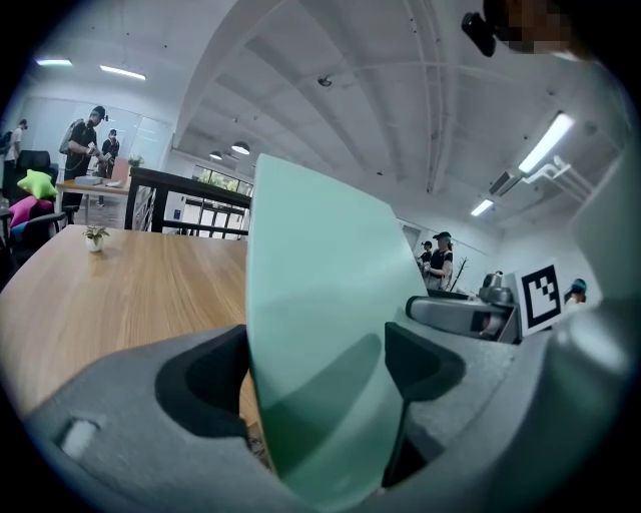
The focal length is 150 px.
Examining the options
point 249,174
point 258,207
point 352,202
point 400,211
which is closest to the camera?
point 258,207

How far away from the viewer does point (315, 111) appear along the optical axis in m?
2.920

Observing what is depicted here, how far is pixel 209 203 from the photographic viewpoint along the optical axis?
233.07 inches

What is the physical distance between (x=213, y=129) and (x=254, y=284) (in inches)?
269.34

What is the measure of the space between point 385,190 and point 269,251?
6.159m

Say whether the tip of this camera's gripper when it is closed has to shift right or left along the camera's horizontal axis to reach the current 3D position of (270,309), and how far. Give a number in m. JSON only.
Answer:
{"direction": "left", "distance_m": 0.035}

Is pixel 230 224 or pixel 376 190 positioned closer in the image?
pixel 376 190

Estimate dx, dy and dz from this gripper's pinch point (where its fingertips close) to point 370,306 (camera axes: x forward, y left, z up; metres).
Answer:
(0.002, -0.032, 0.010)

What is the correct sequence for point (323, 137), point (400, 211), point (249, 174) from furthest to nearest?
1. point (249, 174)
2. point (400, 211)
3. point (323, 137)

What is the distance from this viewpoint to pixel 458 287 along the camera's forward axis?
4090 millimetres

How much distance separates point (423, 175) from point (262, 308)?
5697mm

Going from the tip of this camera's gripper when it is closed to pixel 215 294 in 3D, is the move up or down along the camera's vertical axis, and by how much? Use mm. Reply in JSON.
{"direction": "down", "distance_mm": 59}

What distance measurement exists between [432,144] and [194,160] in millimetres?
7791

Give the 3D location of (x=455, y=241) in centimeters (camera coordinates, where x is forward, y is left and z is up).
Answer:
(409.9, -462.3, 32.1)

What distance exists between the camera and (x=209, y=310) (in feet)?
0.936

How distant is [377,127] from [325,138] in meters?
1.804

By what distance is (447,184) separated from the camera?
3.547 metres

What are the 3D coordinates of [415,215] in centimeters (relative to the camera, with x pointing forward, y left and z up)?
(480.9, -344.5, 127.5)

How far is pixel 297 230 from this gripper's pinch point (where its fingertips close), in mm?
73

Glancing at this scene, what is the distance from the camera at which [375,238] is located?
0.147m

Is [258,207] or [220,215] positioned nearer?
[258,207]

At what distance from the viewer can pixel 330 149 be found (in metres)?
4.695

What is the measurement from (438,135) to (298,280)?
11.879 ft

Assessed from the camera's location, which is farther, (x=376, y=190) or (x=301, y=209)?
(x=376, y=190)

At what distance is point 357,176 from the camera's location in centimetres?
564.0

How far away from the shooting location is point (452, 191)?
12.222 ft

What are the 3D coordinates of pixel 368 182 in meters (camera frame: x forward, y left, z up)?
(5.484, -1.928, 2.701)
